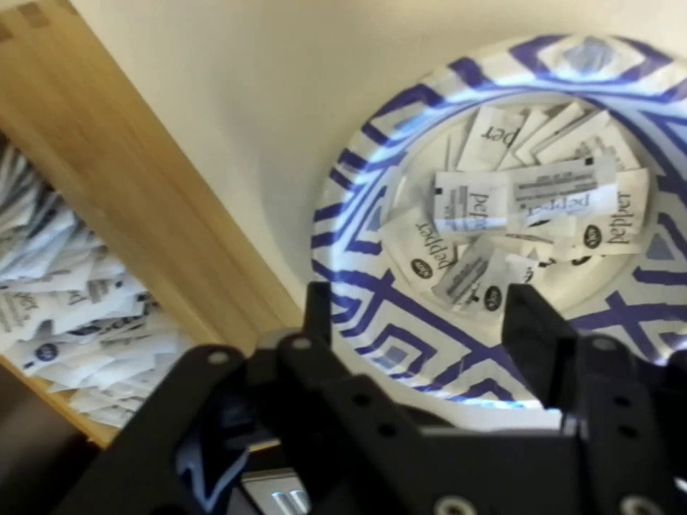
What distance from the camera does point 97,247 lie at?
0.16 metres

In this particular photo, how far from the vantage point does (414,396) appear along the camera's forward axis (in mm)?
280

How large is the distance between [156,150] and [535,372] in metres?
0.15

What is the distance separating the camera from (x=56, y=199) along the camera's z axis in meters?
0.15

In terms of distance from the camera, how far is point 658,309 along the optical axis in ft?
0.67

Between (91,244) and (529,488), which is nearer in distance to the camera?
(529,488)

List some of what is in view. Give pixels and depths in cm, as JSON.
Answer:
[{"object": "wooden box", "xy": [117, 164], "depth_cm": 17.1}]

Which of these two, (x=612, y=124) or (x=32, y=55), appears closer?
(x=32, y=55)

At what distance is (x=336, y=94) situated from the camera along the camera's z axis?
0.19 meters

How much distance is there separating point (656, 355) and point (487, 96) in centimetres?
12.1

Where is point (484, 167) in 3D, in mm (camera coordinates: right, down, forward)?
(52, -34, 199)

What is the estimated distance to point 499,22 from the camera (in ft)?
0.57

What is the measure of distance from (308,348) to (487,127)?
4.49 inches

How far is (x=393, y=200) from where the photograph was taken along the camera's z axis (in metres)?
0.21

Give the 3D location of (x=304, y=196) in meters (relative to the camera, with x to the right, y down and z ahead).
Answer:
(-0.016, -0.025, 0.218)

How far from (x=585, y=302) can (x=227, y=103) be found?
16.7 centimetres

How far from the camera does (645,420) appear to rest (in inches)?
3.65

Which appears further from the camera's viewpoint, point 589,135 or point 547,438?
point 589,135
